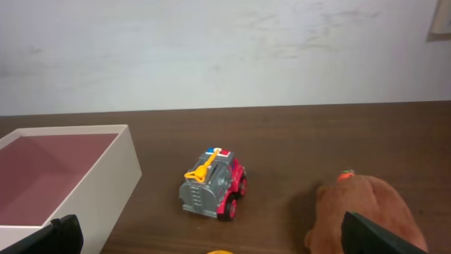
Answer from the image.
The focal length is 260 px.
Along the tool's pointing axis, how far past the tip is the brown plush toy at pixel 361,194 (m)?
0.113
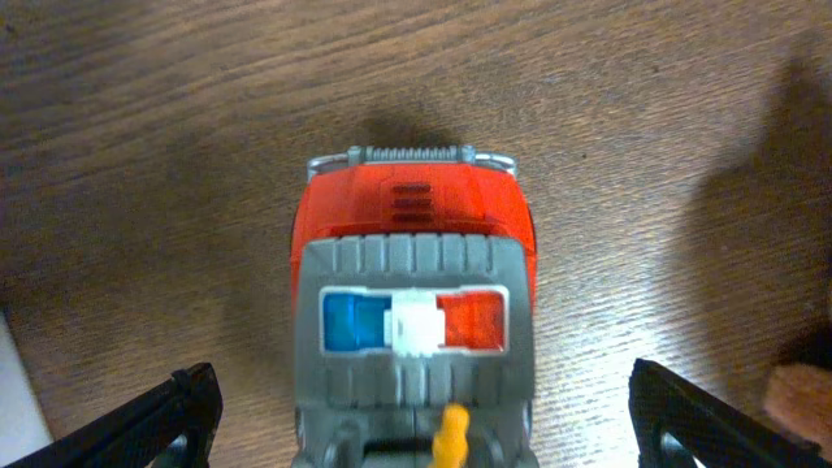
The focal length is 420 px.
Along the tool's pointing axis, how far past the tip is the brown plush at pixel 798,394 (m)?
0.027
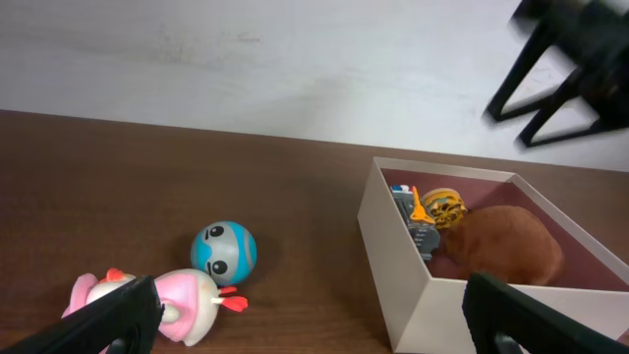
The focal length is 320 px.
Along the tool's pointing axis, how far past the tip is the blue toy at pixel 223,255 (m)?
0.142
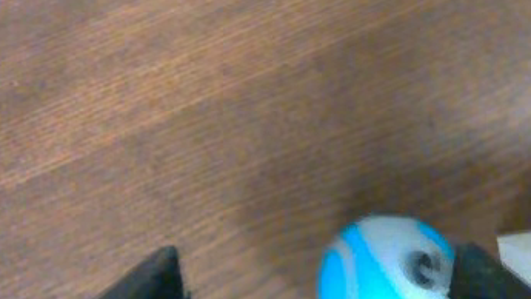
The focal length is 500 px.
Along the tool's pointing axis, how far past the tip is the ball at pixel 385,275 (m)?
0.047
